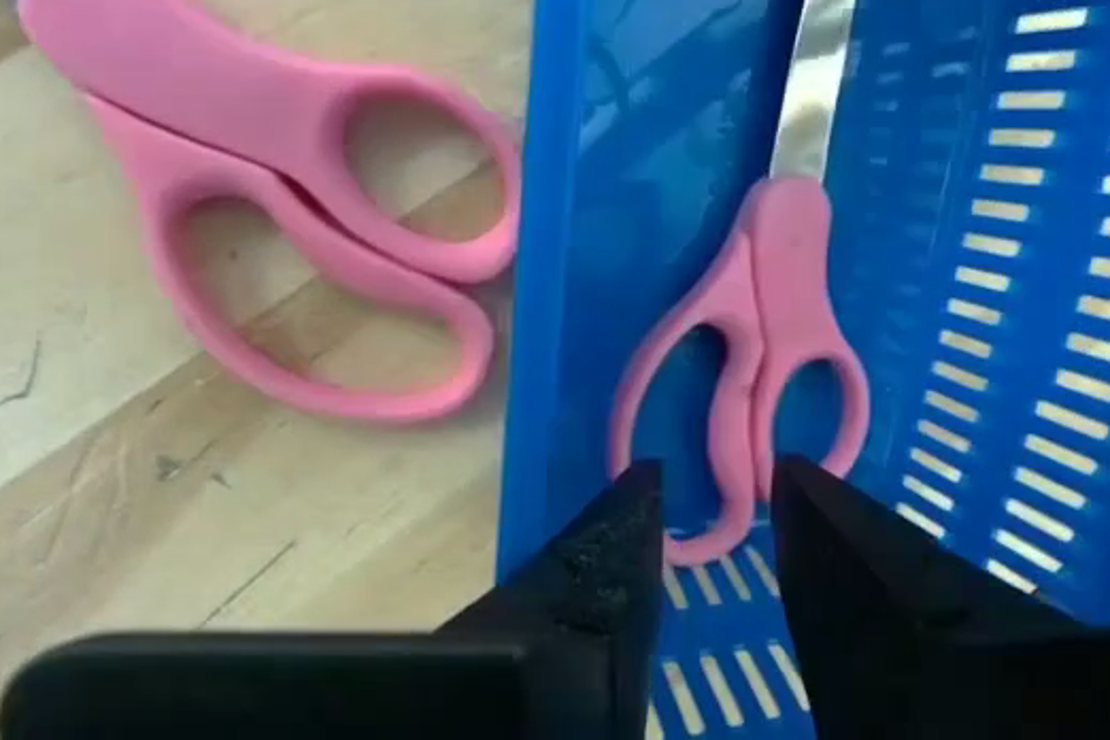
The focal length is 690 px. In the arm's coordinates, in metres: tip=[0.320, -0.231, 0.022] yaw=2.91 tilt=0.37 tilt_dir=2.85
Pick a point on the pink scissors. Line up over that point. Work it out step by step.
Pink scissors: at (220, 111)
Going straight down, the gripper lands at: (644, 401)
Error right in the picture ~ -0.064 m
Error up in the picture ~ 0.056 m
Picture right, in the arm's axes = (cos(yaw), sin(yaw)) = (cos(2.91), sin(2.91)) = (-0.973, 0.230)
Picture up, in the arm's axes = (-sin(yaw), cos(yaw)) = (-0.230, -0.973)
Move = error right * picture right + error up * picture up = -0.064 * (-0.973, 0.230) + 0.056 * (-0.230, -0.973) = (0.049, -0.069) m
New position = tip + move = (0.320, -0.231) + (0.049, -0.069) = (0.369, -0.300) m
Distance to move = sqrt(0.049**2 + (-0.069)**2) = 0.085 m
Lined up already (within 0.02 m)? 0.085 >= 0.02, so no
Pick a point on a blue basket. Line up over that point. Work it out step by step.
Blue basket: at (1070, 154)
Going straight down, the gripper lands at: (644, 401)
Error right in the picture ~ 0.077 m
Error up in the picture ~ 0.047 m
Picture right, in the arm's axes = (cos(yaw), sin(yaw)) = (cos(2.91), sin(2.91)) = (-0.973, 0.230)
Picture up, in the arm's axes = (-sin(yaw), cos(yaw)) = (-0.230, -0.973)
Move = error right * picture right + error up * picture up = 0.077 * (-0.973, 0.230) + 0.047 * (-0.230, -0.973) = (-0.086, -0.028) m
New position = tip + move = (0.320, -0.231) + (-0.086, -0.028) = (0.234, -0.259) m
Distance to move = sqrt((-0.086)**2 + (-0.028)**2) = 0.090 m
Lined up already (within 0.02 m)? 0.090 >= 0.02, so no
